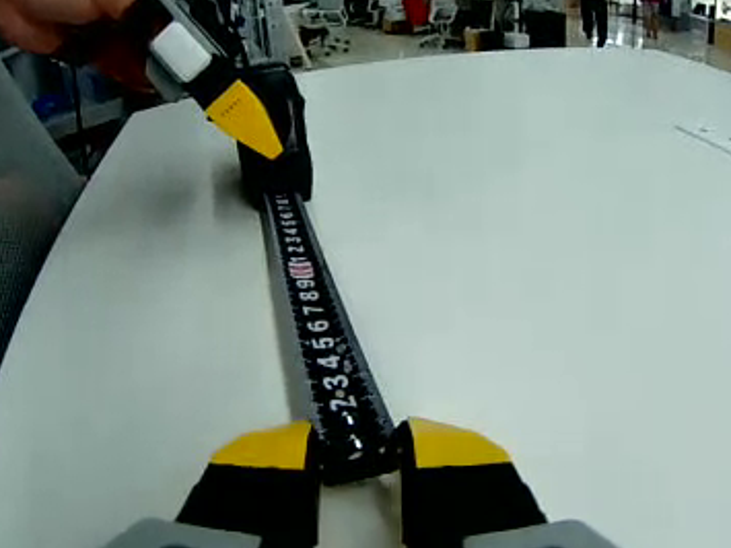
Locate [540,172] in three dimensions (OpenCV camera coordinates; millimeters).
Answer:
(125, -70, 285)

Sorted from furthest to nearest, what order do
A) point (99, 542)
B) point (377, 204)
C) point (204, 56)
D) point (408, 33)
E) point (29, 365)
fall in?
point (408, 33) > point (377, 204) > point (204, 56) > point (29, 365) > point (99, 542)

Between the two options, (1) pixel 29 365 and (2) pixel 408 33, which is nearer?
(1) pixel 29 365

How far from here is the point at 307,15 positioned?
4.376 meters

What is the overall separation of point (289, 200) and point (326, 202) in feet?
0.093

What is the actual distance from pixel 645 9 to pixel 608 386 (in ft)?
21.840

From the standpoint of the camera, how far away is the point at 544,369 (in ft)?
0.506

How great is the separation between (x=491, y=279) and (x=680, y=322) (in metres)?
0.095

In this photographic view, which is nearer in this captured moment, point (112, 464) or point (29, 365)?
point (112, 464)

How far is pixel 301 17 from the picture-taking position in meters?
4.236

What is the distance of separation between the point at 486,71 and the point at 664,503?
59.1cm

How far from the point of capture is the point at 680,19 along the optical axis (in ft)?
13.337

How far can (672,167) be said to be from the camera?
279 millimetres

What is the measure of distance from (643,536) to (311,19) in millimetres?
5332

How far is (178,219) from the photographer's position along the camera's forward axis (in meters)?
0.271

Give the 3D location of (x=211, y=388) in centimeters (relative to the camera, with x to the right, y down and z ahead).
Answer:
(-6.0, 4.6, 15.9)

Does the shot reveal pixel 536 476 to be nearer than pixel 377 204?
Yes

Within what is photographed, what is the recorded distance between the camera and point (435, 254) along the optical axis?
0.219 meters

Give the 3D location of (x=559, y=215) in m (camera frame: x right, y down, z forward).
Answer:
(0.115, -0.032, 0.238)

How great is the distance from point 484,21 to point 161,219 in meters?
5.084

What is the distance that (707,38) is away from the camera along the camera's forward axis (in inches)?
151.63

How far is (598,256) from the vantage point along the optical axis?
0.205 meters

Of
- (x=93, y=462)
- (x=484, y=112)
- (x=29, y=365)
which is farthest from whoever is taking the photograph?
(x=484, y=112)
